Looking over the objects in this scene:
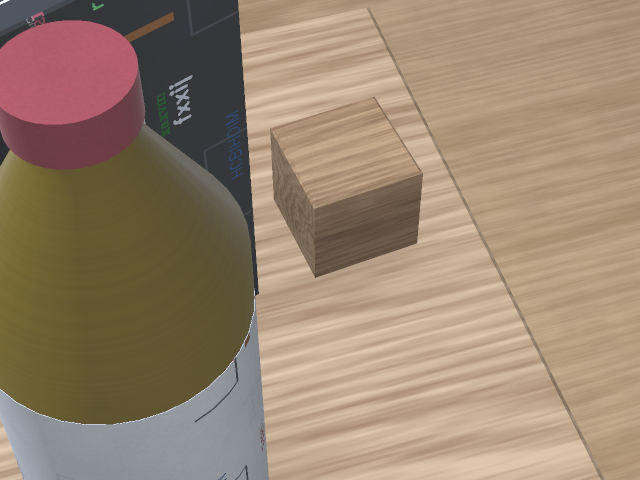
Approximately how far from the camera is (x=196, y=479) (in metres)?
0.332

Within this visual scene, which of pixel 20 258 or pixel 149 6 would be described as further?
pixel 149 6

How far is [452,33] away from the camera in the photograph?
1.530 m

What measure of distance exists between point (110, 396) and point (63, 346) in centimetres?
1.7

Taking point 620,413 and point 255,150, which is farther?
point 620,413

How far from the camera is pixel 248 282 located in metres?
0.306

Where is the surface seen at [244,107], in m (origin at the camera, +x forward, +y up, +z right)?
(0.393, 0.040, -0.023)

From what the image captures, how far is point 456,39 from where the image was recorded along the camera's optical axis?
1.523 m

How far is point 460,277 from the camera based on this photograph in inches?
18.60

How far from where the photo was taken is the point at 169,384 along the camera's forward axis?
29.5 cm

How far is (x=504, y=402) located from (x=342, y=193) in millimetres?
89

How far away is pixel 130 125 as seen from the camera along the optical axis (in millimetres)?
263

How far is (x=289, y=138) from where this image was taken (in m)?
0.460

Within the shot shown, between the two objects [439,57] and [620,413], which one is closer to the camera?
[620,413]

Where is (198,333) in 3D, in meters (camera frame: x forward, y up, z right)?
(0.290, -0.021, -0.027)

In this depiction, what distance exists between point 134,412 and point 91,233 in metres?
0.048

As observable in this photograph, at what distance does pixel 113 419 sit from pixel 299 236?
18.5 centimetres
